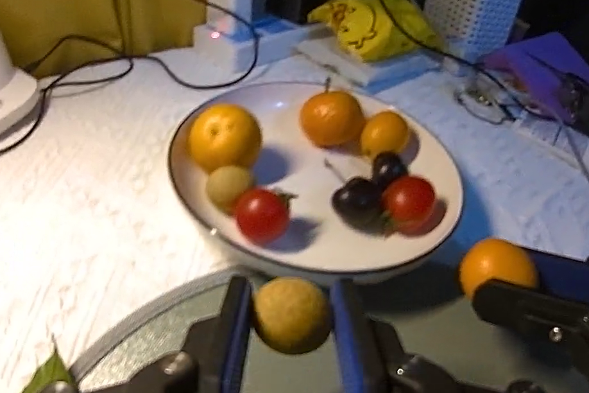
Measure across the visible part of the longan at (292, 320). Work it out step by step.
Physical size ≈ 2.3 cm
Endpoints: (291, 277), (293, 355)
Apparent size = √((293 − 291)² + (355 − 277)²) = 78 px
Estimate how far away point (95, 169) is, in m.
0.24
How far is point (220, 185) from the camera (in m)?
0.21
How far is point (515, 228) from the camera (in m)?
0.25
